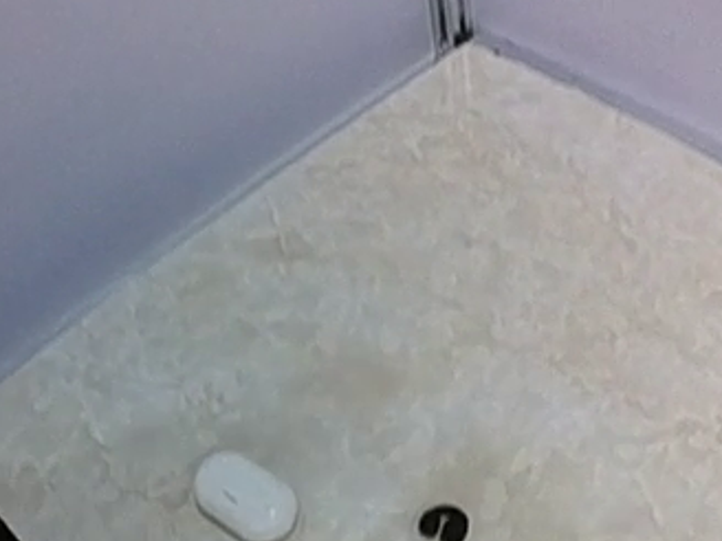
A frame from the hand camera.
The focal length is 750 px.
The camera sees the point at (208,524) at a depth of 41.4 cm.
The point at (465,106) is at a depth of 63.8 cm.
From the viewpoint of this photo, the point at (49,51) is 47.3 cm away.
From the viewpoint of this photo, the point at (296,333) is 50.2 cm away.
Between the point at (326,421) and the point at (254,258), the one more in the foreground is the point at (326,421).
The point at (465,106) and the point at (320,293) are 23.0 cm apart.
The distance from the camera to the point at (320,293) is 52.1 cm.
